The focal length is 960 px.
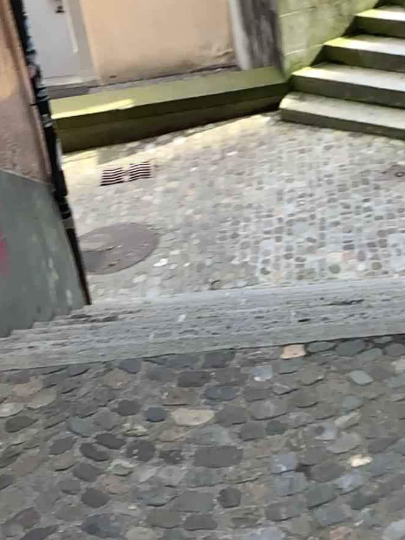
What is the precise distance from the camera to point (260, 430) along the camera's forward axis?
9.81 ft

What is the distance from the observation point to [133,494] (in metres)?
2.82

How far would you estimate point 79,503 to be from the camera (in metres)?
2.82

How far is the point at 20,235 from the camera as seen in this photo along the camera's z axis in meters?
4.65

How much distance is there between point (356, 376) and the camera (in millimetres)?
3155

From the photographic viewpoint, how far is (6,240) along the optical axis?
4.50 m

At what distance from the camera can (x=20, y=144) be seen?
476 cm

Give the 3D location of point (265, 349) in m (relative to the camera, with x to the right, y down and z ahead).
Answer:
(0.22, 0.27, 3.37)

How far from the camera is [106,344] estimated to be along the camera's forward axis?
349 cm

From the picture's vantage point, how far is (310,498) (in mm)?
2689
